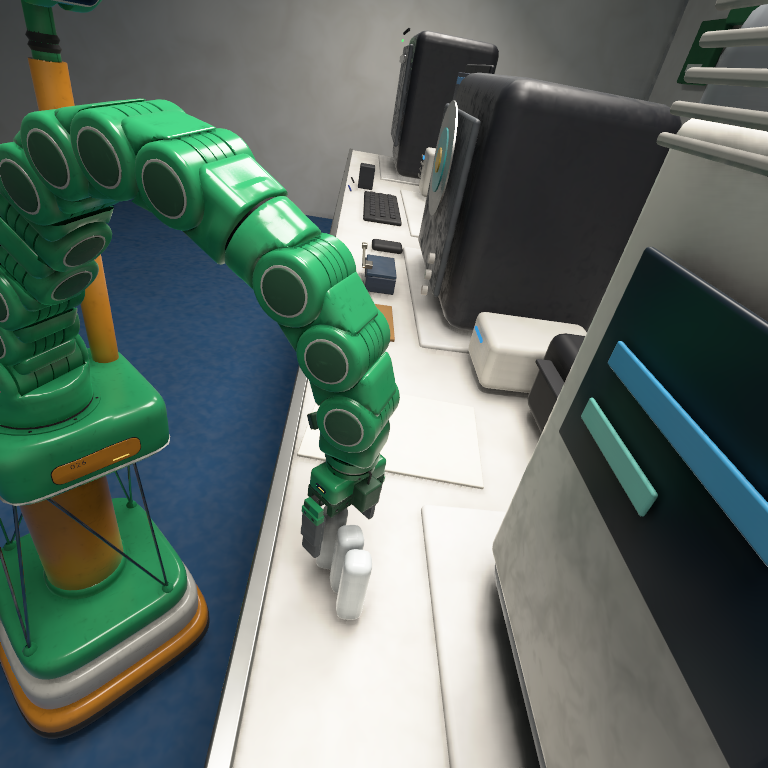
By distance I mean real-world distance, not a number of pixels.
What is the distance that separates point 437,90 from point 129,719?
3.361 m

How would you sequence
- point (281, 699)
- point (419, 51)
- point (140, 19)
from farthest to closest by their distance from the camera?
point (140, 19)
point (419, 51)
point (281, 699)

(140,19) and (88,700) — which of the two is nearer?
(88,700)

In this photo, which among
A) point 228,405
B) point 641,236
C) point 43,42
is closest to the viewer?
point 641,236

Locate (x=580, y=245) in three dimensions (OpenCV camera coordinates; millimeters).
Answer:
(516, -364, 1245)

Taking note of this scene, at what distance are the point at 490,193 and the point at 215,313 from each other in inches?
91.65

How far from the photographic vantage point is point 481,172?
46.29 inches

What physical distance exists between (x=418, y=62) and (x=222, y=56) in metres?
2.518

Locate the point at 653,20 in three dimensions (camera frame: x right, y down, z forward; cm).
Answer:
(245.5, -331.1, 431.7)

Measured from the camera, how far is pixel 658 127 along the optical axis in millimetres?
1096

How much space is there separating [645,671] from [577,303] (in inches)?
46.09

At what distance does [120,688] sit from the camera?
1.176 metres

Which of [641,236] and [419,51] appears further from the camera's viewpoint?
[419,51]

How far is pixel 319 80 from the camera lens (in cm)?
451.4

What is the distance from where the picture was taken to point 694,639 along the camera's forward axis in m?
0.247

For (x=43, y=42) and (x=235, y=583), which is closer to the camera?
(x=43, y=42)

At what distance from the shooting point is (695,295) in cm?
27.5

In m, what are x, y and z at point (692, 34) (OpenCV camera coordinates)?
(2.565, -2.906, 3.941)

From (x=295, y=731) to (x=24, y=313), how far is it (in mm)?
680

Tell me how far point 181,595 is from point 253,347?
1748 millimetres

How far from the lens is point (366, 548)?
0.752 meters

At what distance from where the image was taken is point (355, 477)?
58.4cm

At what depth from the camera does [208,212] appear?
18.14 inches
